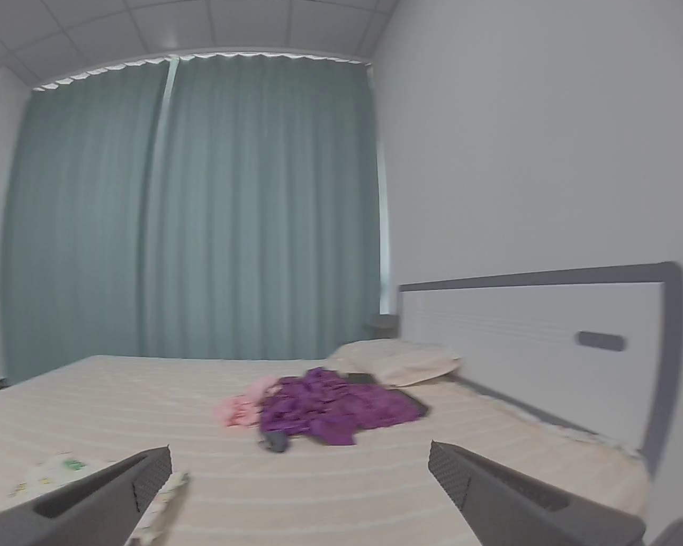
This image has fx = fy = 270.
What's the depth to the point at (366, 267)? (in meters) 2.105 m.
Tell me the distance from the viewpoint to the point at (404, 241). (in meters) 1.805 m.
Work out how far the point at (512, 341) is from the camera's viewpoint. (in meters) 0.879 m.
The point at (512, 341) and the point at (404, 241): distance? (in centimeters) 103.6 cm.
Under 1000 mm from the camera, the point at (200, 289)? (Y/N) N.
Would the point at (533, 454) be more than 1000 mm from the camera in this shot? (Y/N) N.
